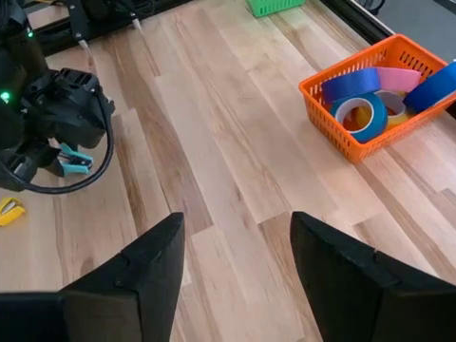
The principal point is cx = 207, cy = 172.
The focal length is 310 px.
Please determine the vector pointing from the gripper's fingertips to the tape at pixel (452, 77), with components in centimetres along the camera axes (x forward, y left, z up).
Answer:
(19.2, -22.6, 11.1)
